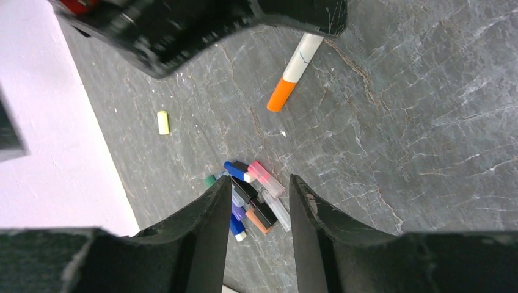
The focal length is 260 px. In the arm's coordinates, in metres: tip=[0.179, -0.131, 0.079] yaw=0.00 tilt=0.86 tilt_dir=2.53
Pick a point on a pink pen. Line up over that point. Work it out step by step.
Pink pen: at (258, 171)
Spot straight below the gripper: (326, 142)
Error right in the image ~ -0.063 m
Error up in the image ~ -0.046 m
Image right, in the arm's axes = (cos(yaw), sin(yaw)) = (cos(0.00), sin(0.00)) = (1.000, 0.000)
Image up, in the arm's axes = (-sin(yaw), cos(yaw)) = (0.000, 1.000)
Move = error right * image right + error up * image up = -0.063 * (1.000, 0.000) + (-0.046) * (0.000, 1.000) = (-0.063, -0.046) m
New position = tip + move = (0.179, -0.131) + (-0.063, -0.046) = (0.116, -0.177) m
Length of the move = sqrt((-0.063)**2 + (-0.046)**2) = 0.078 m
Lined up already (within 0.02 m)? 0.078 >= 0.02, so no
